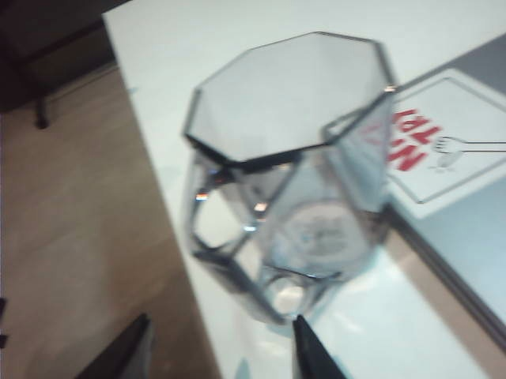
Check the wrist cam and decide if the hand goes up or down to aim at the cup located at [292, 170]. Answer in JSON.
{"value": "up"}
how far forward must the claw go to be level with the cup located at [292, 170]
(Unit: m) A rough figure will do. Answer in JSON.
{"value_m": 0.04}
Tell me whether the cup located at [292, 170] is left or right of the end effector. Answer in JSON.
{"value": "right"}
